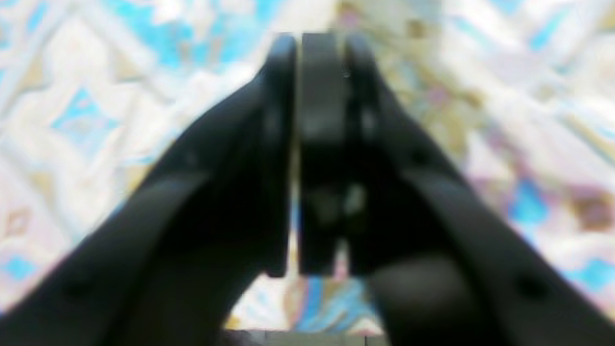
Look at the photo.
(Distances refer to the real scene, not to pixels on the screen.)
The distance of the point at (423, 77) from the point at (433, 286) is about 14.5 cm.
Along the camera's viewing axis, the point at (423, 77) is 20.9 cm out.
Of the point at (433, 286) and the point at (32, 223), the more remote from the camera is the point at (32, 223).
The distance between the lens and the point at (576, 142) is 19.6 cm.
The distance from the camera to the point at (168, 275) is 7.3 cm.
Of the point at (471, 32) and the point at (317, 196), the one farther from the camera is the point at (471, 32).
The vector from the point at (317, 196) to the point at (168, 275) has a length of 3.0 cm.
